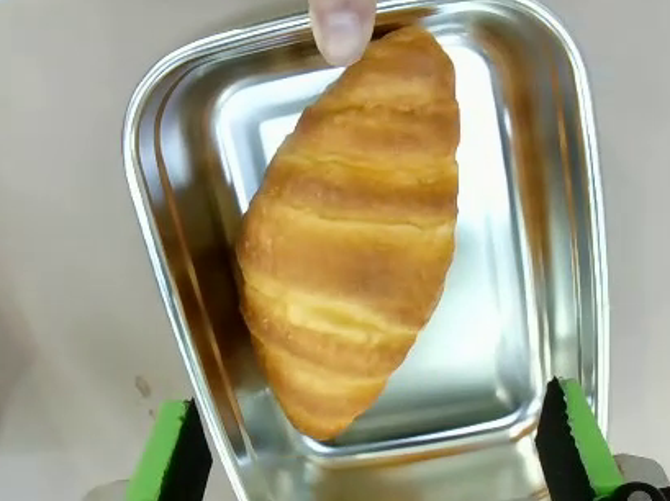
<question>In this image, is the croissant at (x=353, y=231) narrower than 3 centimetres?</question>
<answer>no</answer>
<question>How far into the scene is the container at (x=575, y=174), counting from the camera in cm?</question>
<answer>16.2 centimetres</answer>
